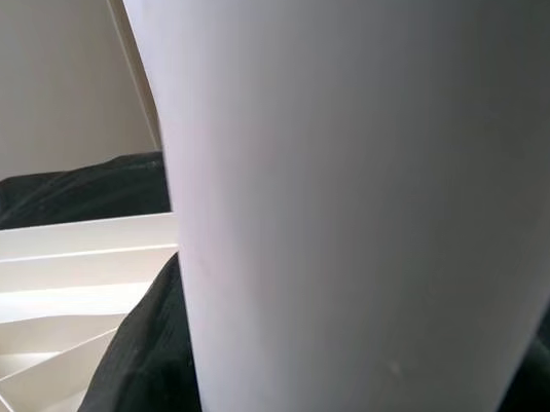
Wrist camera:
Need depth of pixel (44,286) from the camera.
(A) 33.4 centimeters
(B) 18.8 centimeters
A

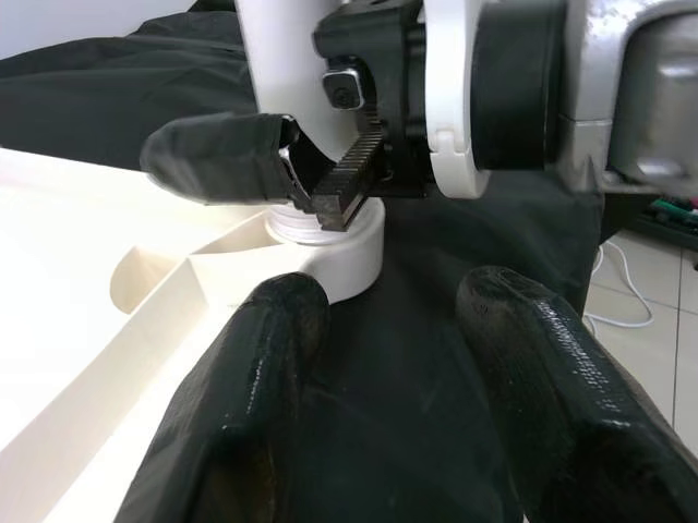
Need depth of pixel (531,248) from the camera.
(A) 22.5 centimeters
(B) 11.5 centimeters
A

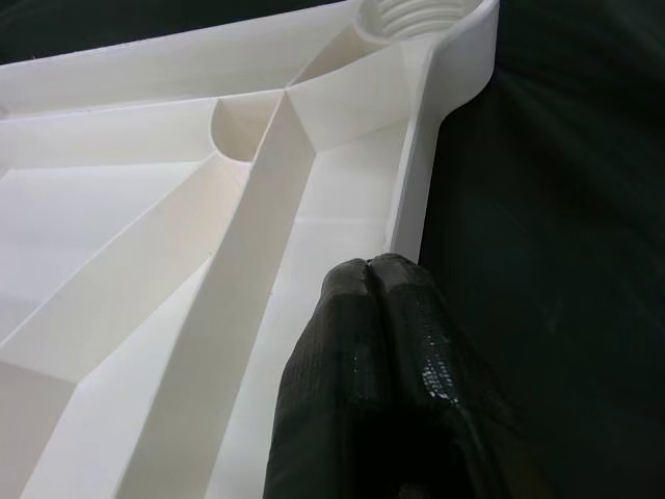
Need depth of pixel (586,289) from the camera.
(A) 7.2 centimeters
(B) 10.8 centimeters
B

